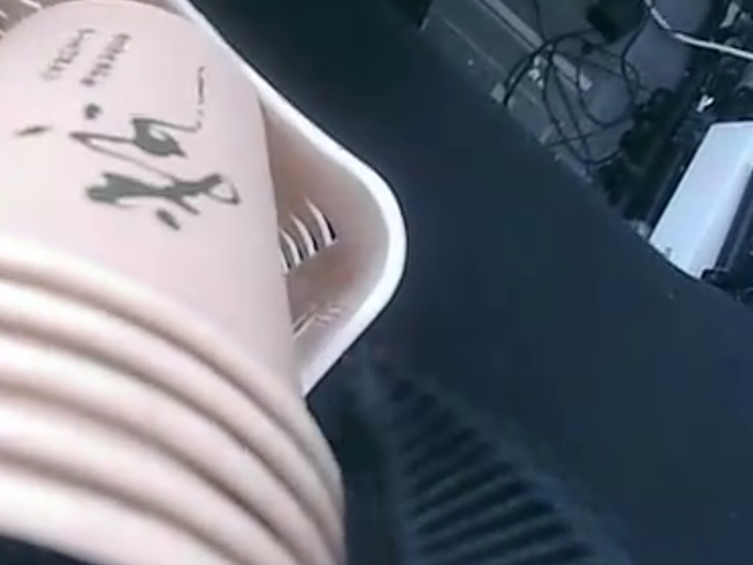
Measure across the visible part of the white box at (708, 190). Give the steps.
Actual size ≈ 5.7 cm
Edges: (684, 176), (737, 206)
Apparent size = √((737 − 684)² + (206 − 176)²) = 61 px
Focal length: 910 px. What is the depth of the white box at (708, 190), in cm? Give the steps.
Distance = focal length × actual size / apparent size = 910 × 5.7 / 61 = 85.0 cm
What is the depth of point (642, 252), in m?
0.395
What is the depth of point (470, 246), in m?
0.366
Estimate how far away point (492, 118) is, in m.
0.385
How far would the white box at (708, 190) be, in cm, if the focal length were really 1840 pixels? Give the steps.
Distance = focal length × actual size / apparent size = 1840 × 5.7 / 61 = 171.9 cm
